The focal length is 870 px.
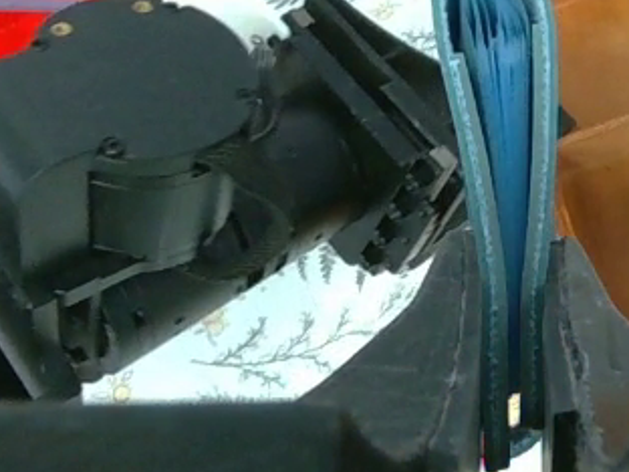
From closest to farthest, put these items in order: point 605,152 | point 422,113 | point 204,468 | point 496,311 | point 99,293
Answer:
point 204,468 → point 496,311 → point 99,293 → point 422,113 → point 605,152

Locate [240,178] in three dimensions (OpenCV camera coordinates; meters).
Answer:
(-0.019, -0.016, 0.255)

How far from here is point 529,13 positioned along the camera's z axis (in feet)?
0.393

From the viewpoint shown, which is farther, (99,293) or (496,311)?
(99,293)

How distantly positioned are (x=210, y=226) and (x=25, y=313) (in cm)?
5.3

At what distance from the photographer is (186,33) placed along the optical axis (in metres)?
0.240

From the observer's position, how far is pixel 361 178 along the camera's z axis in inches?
13.09

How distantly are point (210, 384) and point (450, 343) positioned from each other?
377mm

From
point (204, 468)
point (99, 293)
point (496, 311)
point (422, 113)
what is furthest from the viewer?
point (422, 113)

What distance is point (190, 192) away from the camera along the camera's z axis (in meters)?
0.239

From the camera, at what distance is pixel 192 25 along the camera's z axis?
9.48 inches

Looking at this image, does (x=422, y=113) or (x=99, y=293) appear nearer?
(x=99, y=293)

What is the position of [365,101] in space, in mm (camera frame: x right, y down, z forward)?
(19, -49, 324)

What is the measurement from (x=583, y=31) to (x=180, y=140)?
0.262 metres

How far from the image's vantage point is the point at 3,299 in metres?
0.266

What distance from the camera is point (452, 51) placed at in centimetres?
12.4

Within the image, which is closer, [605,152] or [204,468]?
[204,468]

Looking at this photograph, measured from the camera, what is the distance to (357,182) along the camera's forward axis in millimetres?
333

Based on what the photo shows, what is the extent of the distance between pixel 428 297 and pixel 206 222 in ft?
0.498

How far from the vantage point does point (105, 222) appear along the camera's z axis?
242 mm

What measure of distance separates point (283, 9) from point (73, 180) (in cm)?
28.6

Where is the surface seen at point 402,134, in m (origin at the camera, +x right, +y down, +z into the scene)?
(0.032, -0.037, 0.319)

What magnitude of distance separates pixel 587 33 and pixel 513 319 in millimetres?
337
